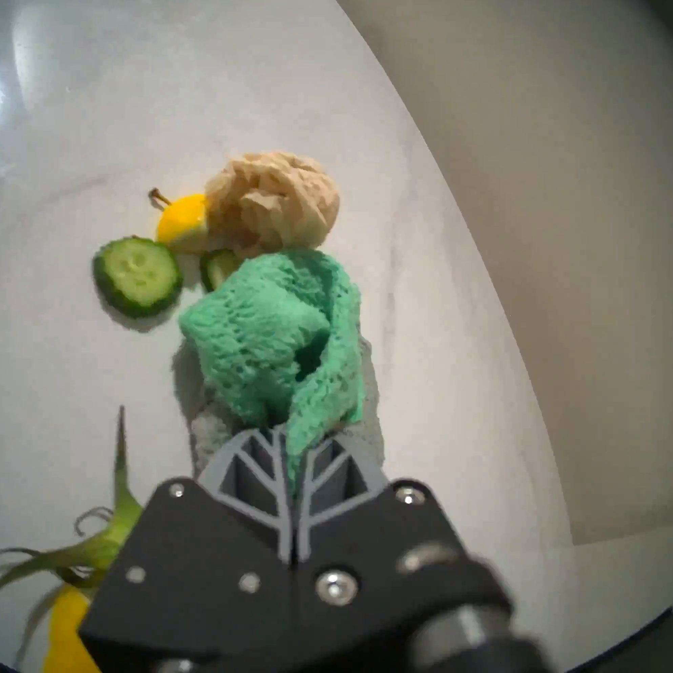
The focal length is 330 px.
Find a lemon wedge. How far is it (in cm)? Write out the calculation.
Location: (181, 230)
Edges: (182, 197), (182, 252)
Apparent size = 252 - 197 = 55 px
Actual size ≈ 2.0 cm
Distance from the camera = focal length * actual size / apparent size = 330 * 2.0 / 55 = 12.0 cm
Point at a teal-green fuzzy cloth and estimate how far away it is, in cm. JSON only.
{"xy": [274, 335], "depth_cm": 9.9}
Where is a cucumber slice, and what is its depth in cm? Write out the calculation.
Location: (136, 272)
Edges: (122, 239), (154, 315)
Apparent size = sqrt((154 - 122)^2 + (315 - 239)^2) = 82 px
Actual size ≈ 2.5 cm
Distance from the camera = focal length * actual size / apparent size = 330 * 2.5 / 82 = 10.1 cm
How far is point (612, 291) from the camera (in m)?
0.660
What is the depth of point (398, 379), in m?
0.210
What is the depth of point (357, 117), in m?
0.347
